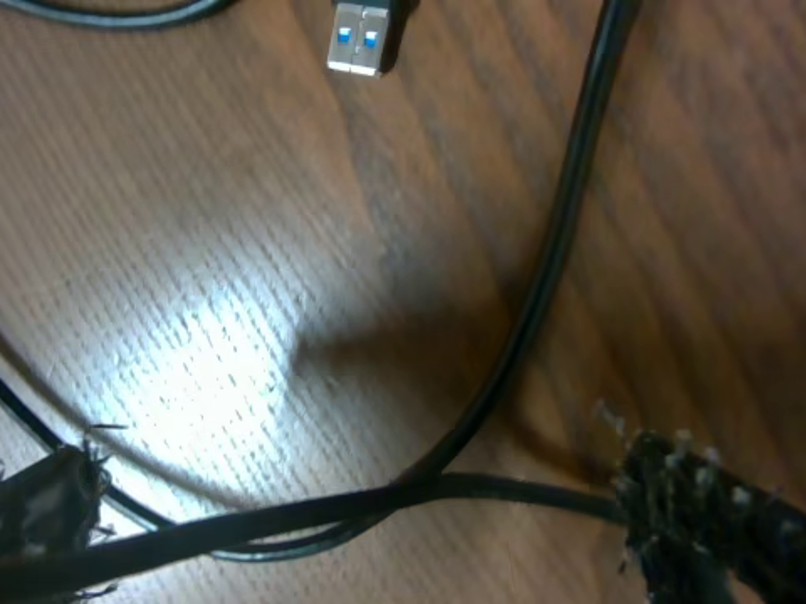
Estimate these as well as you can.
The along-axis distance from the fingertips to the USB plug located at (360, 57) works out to 0.060 meters.
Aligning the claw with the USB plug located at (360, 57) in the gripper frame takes 0.004 meters to the right and 0.070 meters up.
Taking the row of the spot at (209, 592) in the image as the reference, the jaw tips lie above it.
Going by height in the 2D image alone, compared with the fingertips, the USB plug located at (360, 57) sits higher.
